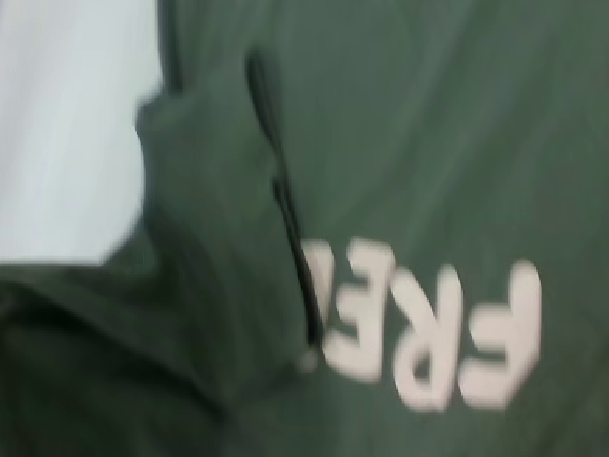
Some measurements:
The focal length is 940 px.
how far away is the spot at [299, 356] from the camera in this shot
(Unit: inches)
16.5 in
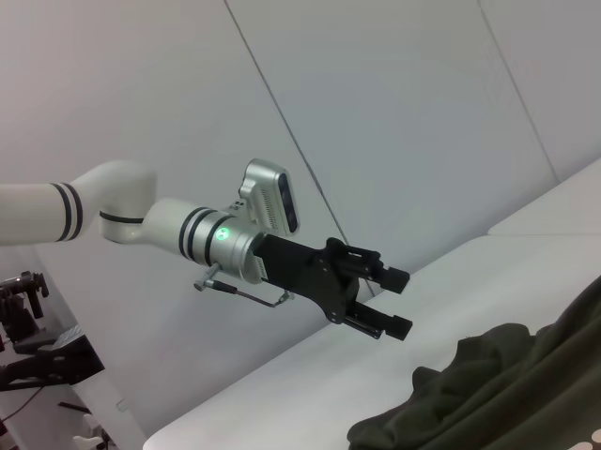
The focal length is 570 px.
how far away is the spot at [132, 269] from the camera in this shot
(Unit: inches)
31.6 in
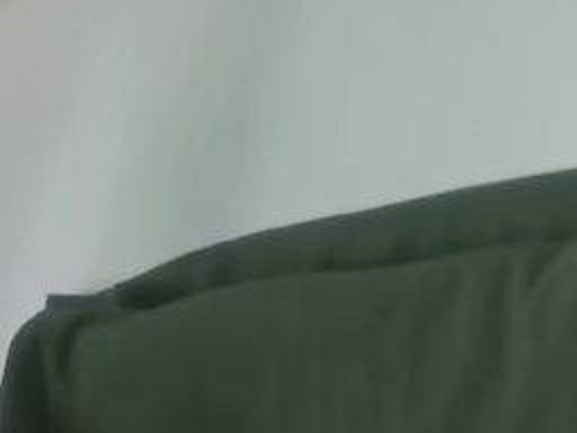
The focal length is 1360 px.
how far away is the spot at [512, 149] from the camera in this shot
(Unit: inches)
17.1 in
